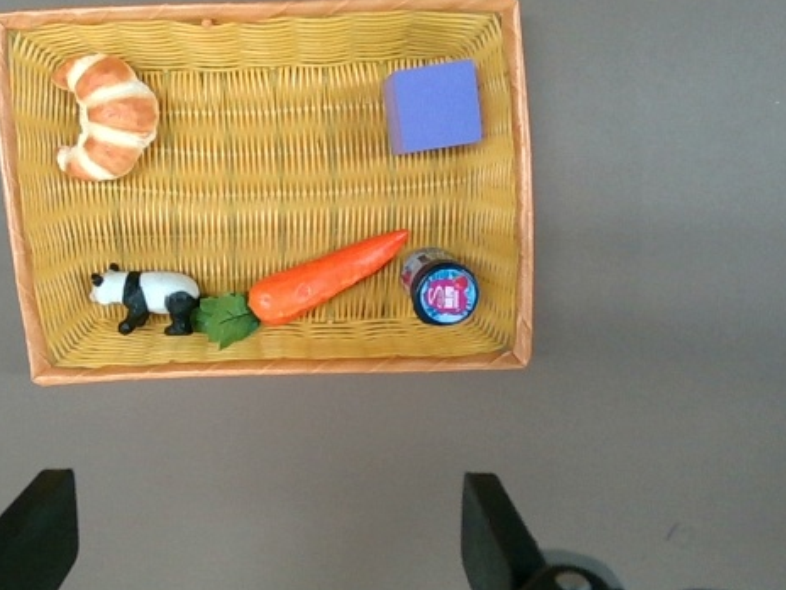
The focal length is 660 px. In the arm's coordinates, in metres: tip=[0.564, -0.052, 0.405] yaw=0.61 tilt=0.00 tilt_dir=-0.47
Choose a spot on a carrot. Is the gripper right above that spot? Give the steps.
Carrot: pixel (288, 294)
Going straight down, the gripper lands at: (297, 298)
Offset right in the image ~ -0.006 m
Offset up in the image ~ 0.003 m
Image right, in the arm's axes = (cos(yaw), sin(yaw)) = (cos(0.61), sin(0.61)) = (0.820, 0.573)
Image up, in the arm's axes = (-sin(yaw), cos(yaw)) = (-0.573, 0.820)
Move = offset right * image right + offset up * image up = -0.006 * (0.820, 0.573) + 0.003 * (-0.573, 0.820) = (-0.007, -0.001) m
New position = tip + move = (0.564, -0.052) + (-0.007, -0.001) = (0.557, -0.053) m
Distance to move = sqrt((-0.007)**2 + (-0.001)**2) = 0.007 m
Lined up (within 0.02 m)? 0.007 < 0.02, so yes
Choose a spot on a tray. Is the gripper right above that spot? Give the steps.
Tray: pixel (268, 170)
Going straight down, the gripper lands at: (297, 298)
Offset right in the image ~ -0.023 m
Offset up in the image ~ 0.104 m
Image right, in the arm's axes = (cos(yaw), sin(yaw)) = (cos(0.61), sin(0.61)) = (0.820, 0.573)
Image up, in the arm's axes = (-sin(yaw), cos(yaw)) = (-0.573, 0.820)
Move = offset right * image right + offset up * image up = -0.023 * (0.820, 0.573) + 0.104 * (-0.573, 0.820) = (-0.078, 0.072) m
New position = tip + move = (0.564, -0.052) + (-0.078, 0.072) = (0.486, 0.020) m
Distance to move = sqrt((-0.078)**2 + 0.072**2) = 0.106 m
Lined up (within 0.02 m)? 0.106 >= 0.02, so no
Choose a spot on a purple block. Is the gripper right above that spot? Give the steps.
Purple block: pixel (431, 102)
Going straight down, the gripper lands at: (297, 298)
Offset right in the image ~ 0.102 m
Offset up in the image ~ 0.148 m
Image right, in the arm's axes = (cos(yaw), sin(yaw)) = (cos(0.61), sin(0.61)) = (0.820, 0.573)
Image up, in the arm's axes = (-sin(yaw), cos(yaw)) = (-0.573, 0.820)
Move = offset right * image right + offset up * image up = 0.102 * (0.820, 0.573) + 0.148 * (-0.573, 0.820) = (-0.001, 0.180) m
New position = tip + move = (0.564, -0.052) + (-0.001, 0.180) = (0.563, 0.128) m
Distance to move = sqrt((-0.001)**2 + 0.180**2) = 0.180 m
Lined up (within 0.02 m)? 0.180 >= 0.02, so no
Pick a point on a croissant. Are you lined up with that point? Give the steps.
Croissant: pixel (119, 104)
Going straight down, the gripper lands at: (297, 298)
Offset right in the image ~ -0.131 m
Offset up in the image ~ 0.153 m
Image right, in the arm's axes = (cos(yaw), sin(yaw)) = (cos(0.61), sin(0.61)) = (0.820, 0.573)
Image up, in the arm's axes = (-sin(yaw), cos(yaw)) = (-0.573, 0.820)
Move = offset right * image right + offset up * image up = -0.131 * (0.820, 0.573) + 0.153 * (-0.573, 0.820) = (-0.195, 0.050) m
New position = tip + move = (0.564, -0.052) + (-0.195, 0.050) = (0.369, -0.002) m
Distance to move = sqrt((-0.195)**2 + 0.050**2) = 0.201 m
Lined up (within 0.02 m)? 0.201 >= 0.02, so no
